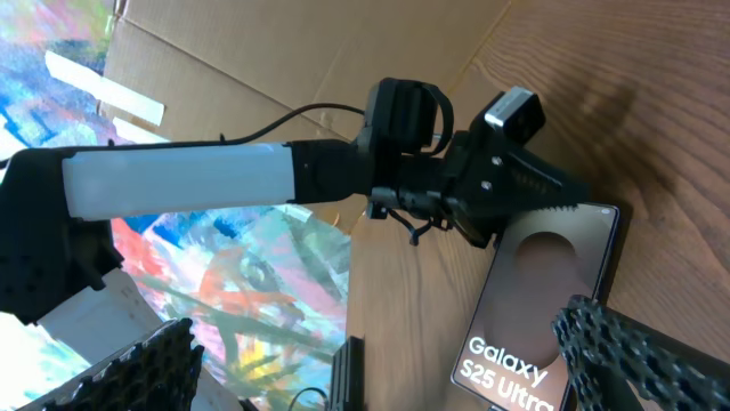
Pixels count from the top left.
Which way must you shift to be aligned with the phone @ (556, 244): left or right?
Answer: Right!
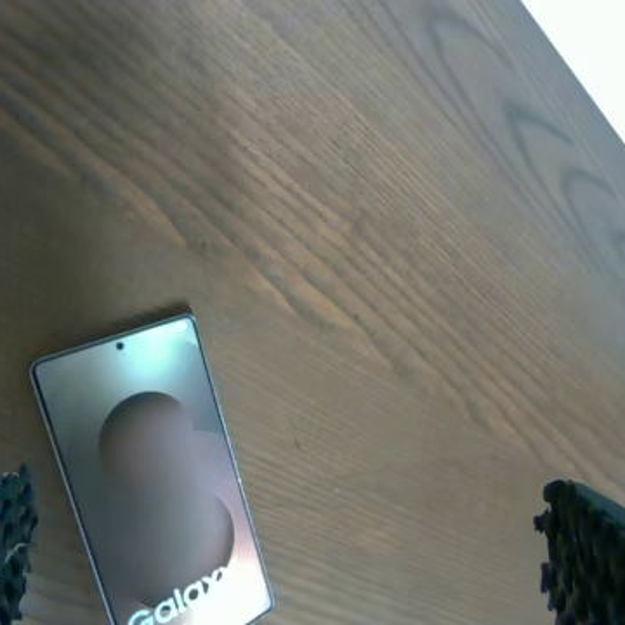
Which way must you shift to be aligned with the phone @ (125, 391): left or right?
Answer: Left!
